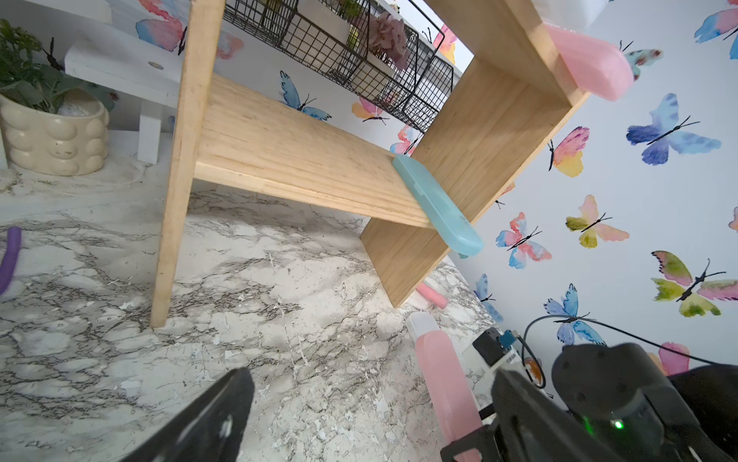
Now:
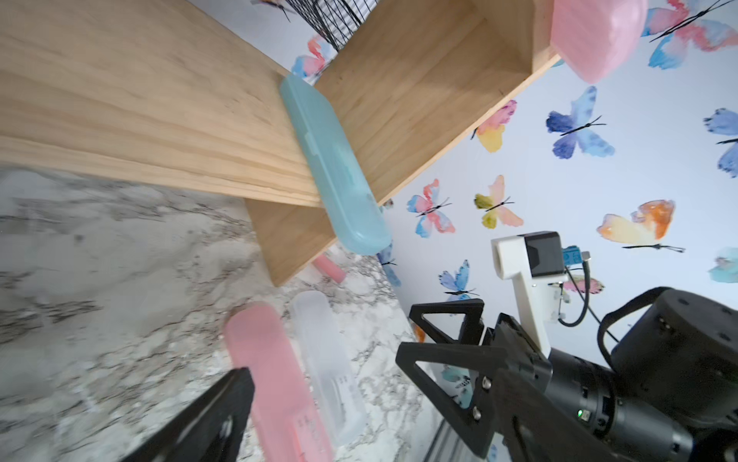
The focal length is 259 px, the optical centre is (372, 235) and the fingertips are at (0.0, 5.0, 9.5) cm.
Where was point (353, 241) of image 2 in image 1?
[458, 243]
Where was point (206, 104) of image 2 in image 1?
[366, 176]
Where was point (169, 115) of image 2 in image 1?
[354, 182]
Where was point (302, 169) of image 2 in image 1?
[415, 205]
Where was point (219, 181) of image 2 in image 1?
[380, 210]
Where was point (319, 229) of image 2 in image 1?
[425, 255]
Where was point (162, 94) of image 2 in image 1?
[350, 174]
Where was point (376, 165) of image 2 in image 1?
[463, 198]
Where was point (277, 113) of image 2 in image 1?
[395, 176]
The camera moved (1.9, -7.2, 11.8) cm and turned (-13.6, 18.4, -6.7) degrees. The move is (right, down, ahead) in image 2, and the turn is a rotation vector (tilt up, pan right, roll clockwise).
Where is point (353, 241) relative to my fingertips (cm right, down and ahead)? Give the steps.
Same point in image 1: (458, 243)
Lens distortion: small
Corrected for the turn = (458, 243) rotated by (13.6, -18.4, 6.7) degrees = (374, 187)
Shift in y = 187 - 241 = -54 px
Pixels from centre = 187 - 235 = -48 px
Depth = (focal length * move down - pixels from centre * move ahead) / shift = (259 * (-7.2) - (-48) * 11.8) / (-54) = (-1864.8 - (-566.4)) / (-54) = -1298.4 / (-54) = 24.0 cm
Right of the camera = (x - centre x) * depth / focal length = (353 - 372) * 24.0 / 259 = -1.8 cm
Down from the camera = (y - centre y) * depth / focal length = (241 - 235) * 24.0 / 259 = 0.6 cm
Offset = (right, down, depth) - fingertips = (-1.8, 0.6, 24.0) - (0.0, 5.0, 9.5) = (-1.8, -4.4, 14.5) cm
If I closed now, would that point be between the fingertips? no
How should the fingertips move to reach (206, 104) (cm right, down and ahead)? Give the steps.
Same point in image 1: (366, 176)
Lens distortion: small
Corrected for the turn = (366, 176) rotated by (13.6, -18.4, 6.7) degrees = (287, 94)
Shift in x = 287 - 206 = 81 px
Pixels from centre = 287 - 372 = -85 px
Depth = (focal length * move right - pixels from centre * move ahead) / shift = (259 * 1.9 - (-85) * 11.8) / 81 = (492.1 - (-1003)) / 81 = 1495.1 / 81 = 18.5 cm
Right of the camera: about -11.9 cm
Down from the camera: about -8.8 cm
Offset = (right, down, depth) - fingertips = (-11.9, -8.8, 18.5) - (0.0, 5.0, 9.5) = (-11.9, -13.8, 9.0) cm
If I closed now, would that point be between the fingertips? no
